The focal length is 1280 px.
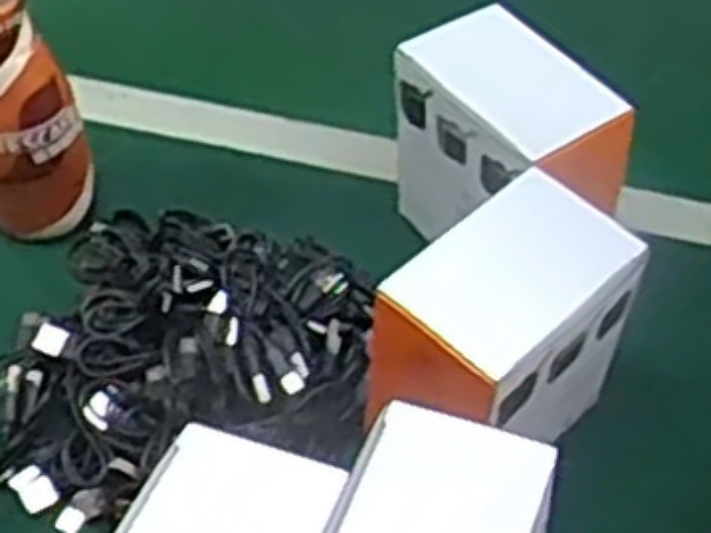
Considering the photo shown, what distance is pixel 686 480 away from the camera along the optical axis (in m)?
0.559

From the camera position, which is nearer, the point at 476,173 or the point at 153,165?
the point at 476,173

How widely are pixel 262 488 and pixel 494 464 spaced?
82 mm

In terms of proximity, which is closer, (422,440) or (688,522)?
(422,440)

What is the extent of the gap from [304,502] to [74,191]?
0.291 meters

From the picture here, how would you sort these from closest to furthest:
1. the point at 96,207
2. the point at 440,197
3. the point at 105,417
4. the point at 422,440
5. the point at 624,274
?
the point at 422,440 < the point at 624,274 < the point at 105,417 < the point at 440,197 < the point at 96,207

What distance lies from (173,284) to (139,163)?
0.163 m

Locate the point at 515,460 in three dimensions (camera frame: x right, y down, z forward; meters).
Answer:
(0.057, 0.069, 0.452)

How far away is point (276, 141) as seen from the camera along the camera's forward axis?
2.376 feet

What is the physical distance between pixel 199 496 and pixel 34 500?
0.154 m

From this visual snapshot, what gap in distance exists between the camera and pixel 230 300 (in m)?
0.577

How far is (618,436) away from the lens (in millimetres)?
571

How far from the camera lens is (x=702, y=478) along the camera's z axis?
560 mm

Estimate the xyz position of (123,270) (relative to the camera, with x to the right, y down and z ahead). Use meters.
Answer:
(-0.113, 0.002, 0.637)

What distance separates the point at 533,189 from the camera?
0.525m

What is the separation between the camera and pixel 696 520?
54.7 centimetres

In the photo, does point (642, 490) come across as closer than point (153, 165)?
Yes

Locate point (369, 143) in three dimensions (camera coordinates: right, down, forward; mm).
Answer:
(8, -69, 721)

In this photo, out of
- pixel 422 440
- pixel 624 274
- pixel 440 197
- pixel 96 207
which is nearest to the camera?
pixel 422 440

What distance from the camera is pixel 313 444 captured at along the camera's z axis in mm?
564

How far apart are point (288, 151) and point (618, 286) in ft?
0.874

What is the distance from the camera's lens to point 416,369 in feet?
1.645

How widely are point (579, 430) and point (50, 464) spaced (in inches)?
9.23
